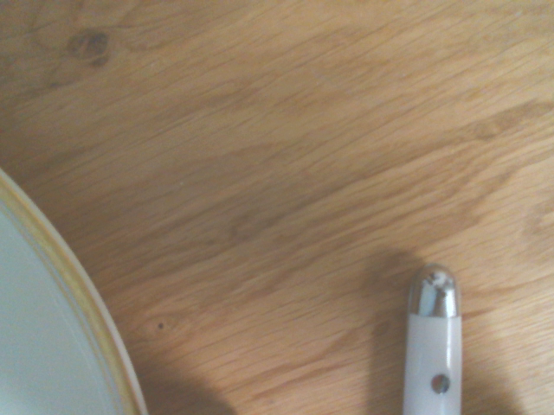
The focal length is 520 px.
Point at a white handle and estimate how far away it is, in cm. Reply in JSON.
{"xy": [433, 347], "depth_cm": 13.4}
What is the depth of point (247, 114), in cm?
14.2
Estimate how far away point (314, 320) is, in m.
0.143
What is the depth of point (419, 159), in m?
0.142
